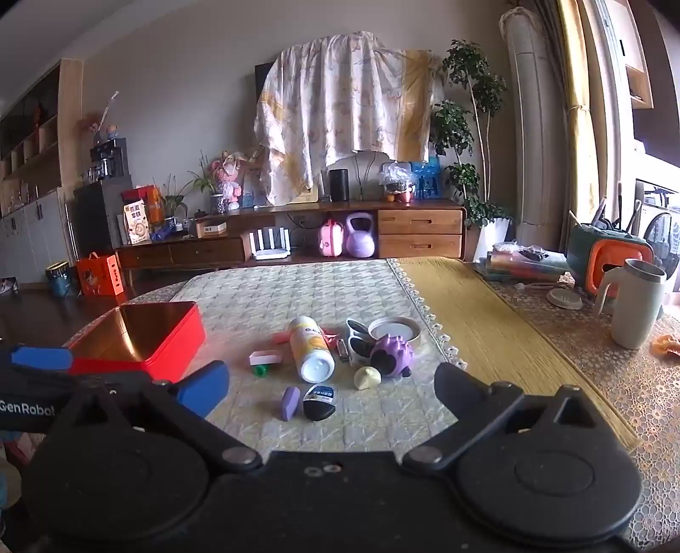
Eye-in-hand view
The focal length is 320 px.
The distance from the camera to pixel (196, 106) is 6 ft.
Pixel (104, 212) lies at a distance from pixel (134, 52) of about 5 ft.
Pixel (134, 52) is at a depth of 6 ft.
